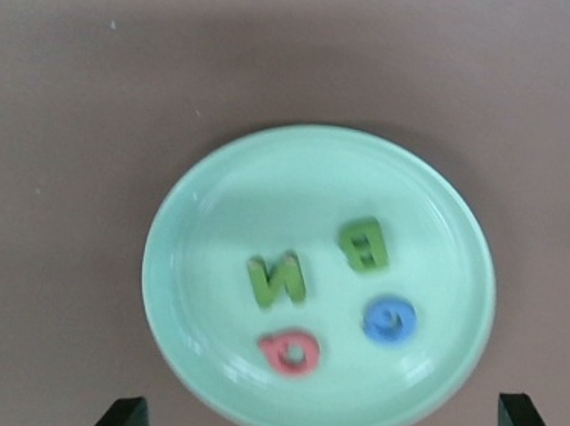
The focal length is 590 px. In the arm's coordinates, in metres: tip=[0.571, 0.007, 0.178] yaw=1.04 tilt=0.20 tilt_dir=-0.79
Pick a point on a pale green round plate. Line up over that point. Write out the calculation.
Pale green round plate: pixel (320, 275)
Spot straight below the gripper: (356, 198)
Gap right in the picture ≈ -0.022 m
Gap up in the picture ≈ -0.049 m
Picture right, in the arm's axes = (cos(yaw), sin(yaw)) = (cos(1.04), sin(1.04)) = (0.506, 0.862)
Picture up, in the arm's axes = (-sin(yaw), cos(yaw)) = (-0.862, 0.506)
Move = gap right × picture right + gap up × picture up = -0.022 × (0.506, 0.862) + (-0.049) × (-0.862, 0.506) = (0.031, -0.044) m
Target = tip + move = (0.571, 0.007) + (0.031, -0.044) = (0.602, -0.037) m
Length of the move = √(0.031² + (-0.044)²) = 0.054 m
Lined up to begin with (within 0.02 m)? 0.054 ≥ 0.02, so no
